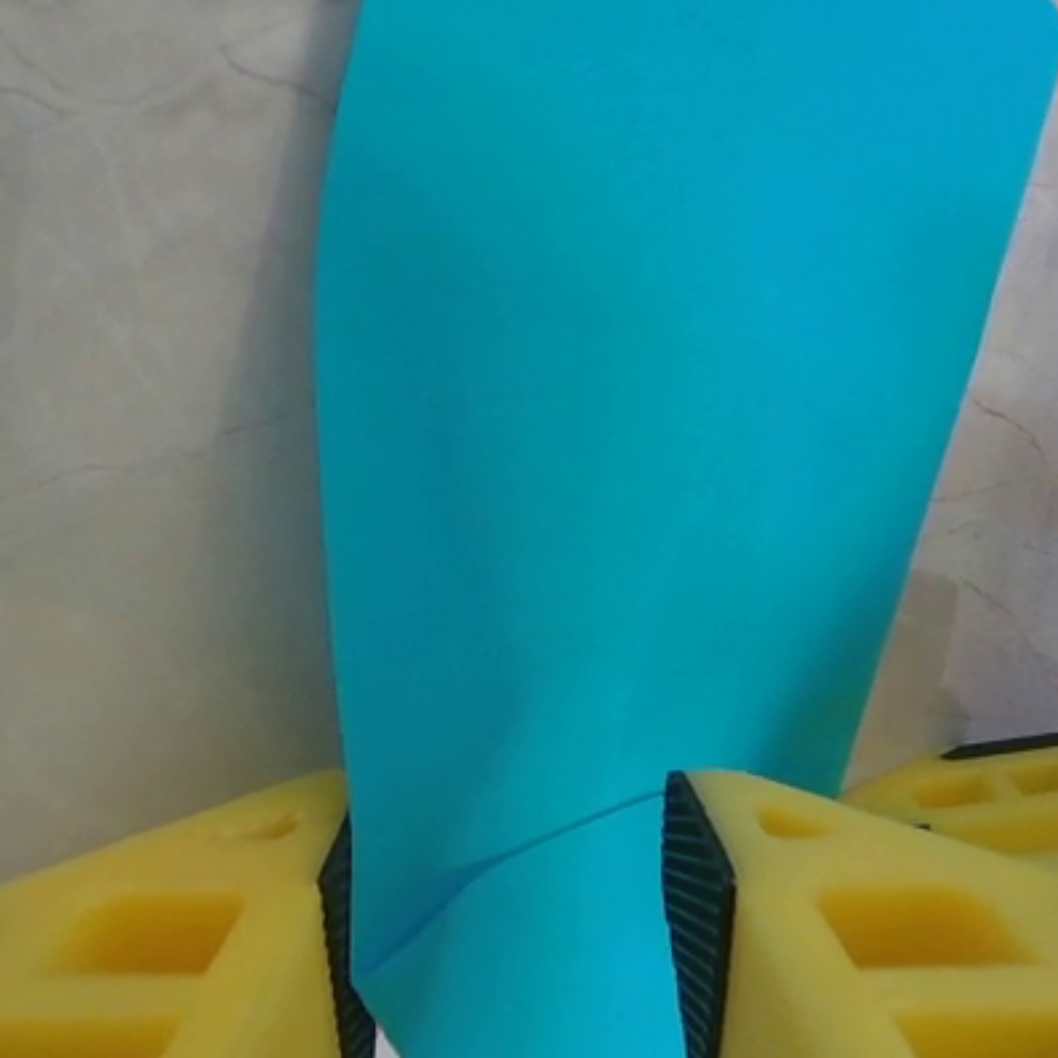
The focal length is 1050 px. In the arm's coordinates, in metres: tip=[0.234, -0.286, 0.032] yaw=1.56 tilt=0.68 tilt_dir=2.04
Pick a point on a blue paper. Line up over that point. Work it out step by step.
Blue paper: pixel (688, 118)
Going straight down, the gripper lands at: (438, 758)
Error right in the picture ≈ 0.032 m
Error up in the picture ≈ 0.063 m
Picture right, in the arm's axes = (cos(yaw), sin(yaw)) = (cos(1.56), sin(1.56)) = (0.011, 1.000)
Picture up, in the arm's axes = (-sin(yaw), cos(yaw)) = (-1.000, 0.011)
Move = error right × picture right + error up × picture up = 0.032 × (0.011, 1.000) + 0.063 × (-1.000, 0.011) = (-0.063, 0.033) m
New position = tip + move = (0.234, -0.286) + (-0.063, 0.033) = (0.171, -0.253) m
Distance to move = √((-0.063)² + 0.033²) = 0.071 m
Lined up before the move (within 0.02 m)? 0.071 ≥ 0.02, so no
